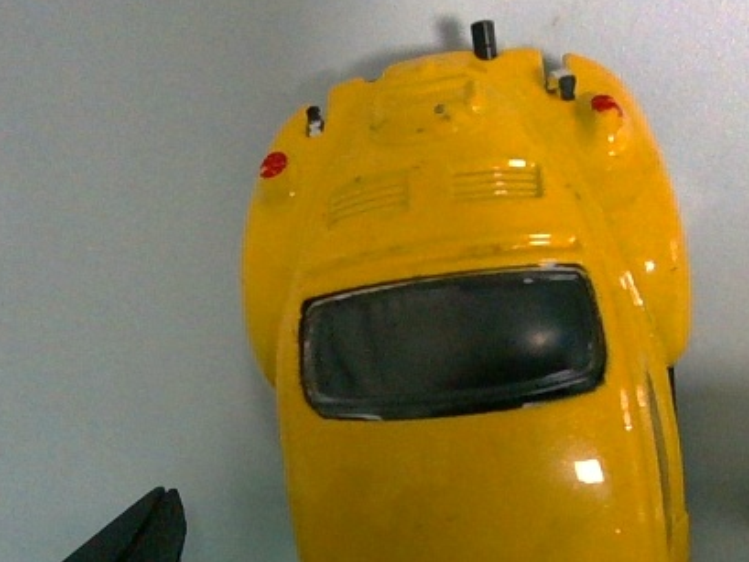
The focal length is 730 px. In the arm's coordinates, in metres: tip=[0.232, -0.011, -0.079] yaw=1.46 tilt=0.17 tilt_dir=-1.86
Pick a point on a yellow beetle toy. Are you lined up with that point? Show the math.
Yellow beetle toy: pixel (480, 495)
Spot straight below the gripper: (462, 493)
Offset right in the picture: about 0.002 m
Offset up in the picture: about 0.024 m
Picture right, in the arm's axes = (cos(yaw), sin(yaw)) = (cos(1.46), sin(1.46)) = (0.111, 0.994)
Picture up, in the arm's axes = (-sin(yaw), cos(yaw)) = (-0.994, 0.111)
Move = offset right * picture right + offset up * picture up = 0.002 * (0.111, 0.994) + 0.024 * (-0.994, 0.111) = (-0.024, 0.005) m
New position = tip + move = (0.232, -0.011) + (-0.024, 0.005) = (0.208, -0.006) m
Length of the move = sqrt((-0.024)^2 + 0.005^2) = 0.025 m
Lined up (within 0.02 m)? 0.025 >= 0.02, so no
